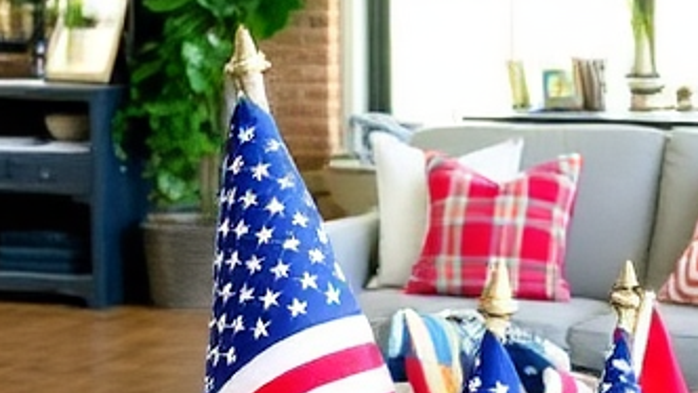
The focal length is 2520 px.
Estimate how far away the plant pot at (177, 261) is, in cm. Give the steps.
Edges: (177, 211), (177, 310)
Actual span ≈ 36.6 cm
Apparent span = 310 - 211 = 99 px
Depth = focal length * actual span / apparent span = 2520 * 36.6 / 99 = 931.6 cm
